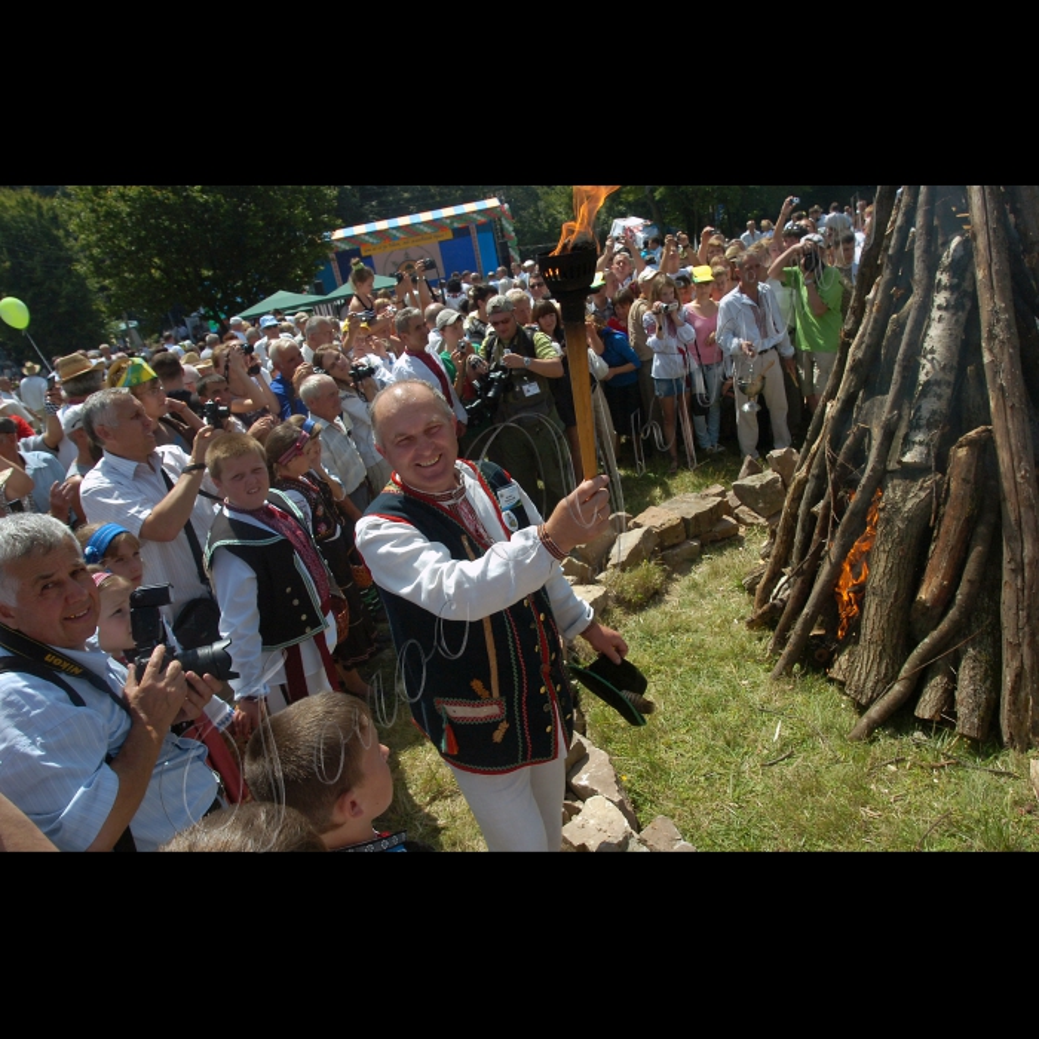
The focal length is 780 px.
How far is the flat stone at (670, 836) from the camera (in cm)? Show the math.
Edge pixels: (641, 843), (692, 844)
Real size: about 22.7 cm
Size in the image = sqrt((692 - 641)^2 + (844 - 843)^2) = 51 px
Depth = focal length * real size / size in the image = 780 * 22.7 / 51 = 347.2 cm
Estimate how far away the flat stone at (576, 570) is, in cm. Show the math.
Edge pixels: (563, 570), (593, 570)
Real size: about 24.9 cm
Size in the image = 593 - 563 = 30 px
Depth = focal length * real size / size in the image = 780 * 24.9 / 30 = 647.4 cm
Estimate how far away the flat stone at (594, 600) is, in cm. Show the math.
Edge pixels: (572, 585), (600, 615)
Real size: about 29.8 cm
Size in the image = sqrt((600 - 572)^2 + (615 - 585)^2) = 41 px
Depth = focal length * real size / size in the image = 780 * 29.8 / 41 = 566.9 cm
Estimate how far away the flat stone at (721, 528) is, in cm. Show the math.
Edge pixels: (698, 537), (739, 526)
Real size: about 38.5 cm
Size in the image = sqrt((739 - 698)^2 + (537 - 526)^2) = 42 px
Depth = focal length * real size / size in the image = 780 * 38.5 / 42 = 715.0 cm
